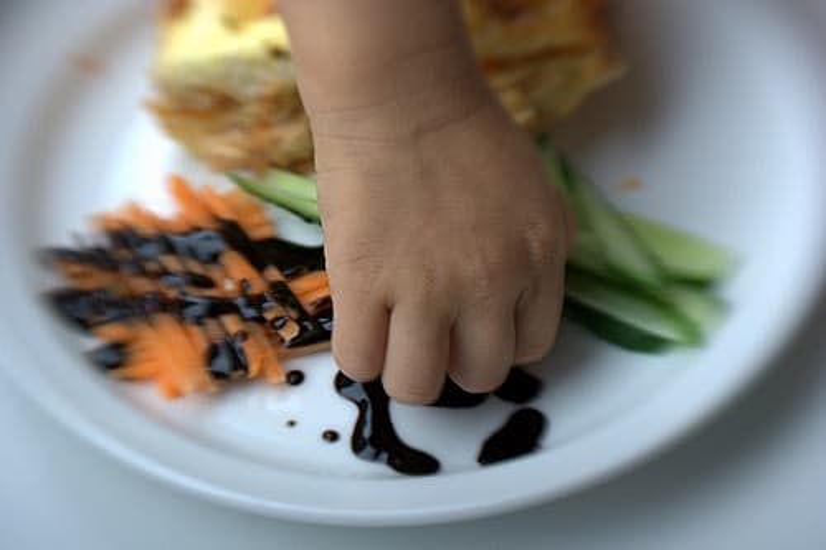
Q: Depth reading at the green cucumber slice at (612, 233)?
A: 428 millimeters
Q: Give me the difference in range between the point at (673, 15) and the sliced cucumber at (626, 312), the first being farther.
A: 63 millimeters
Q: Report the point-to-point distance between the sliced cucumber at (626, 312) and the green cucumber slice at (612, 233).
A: 27 millimeters
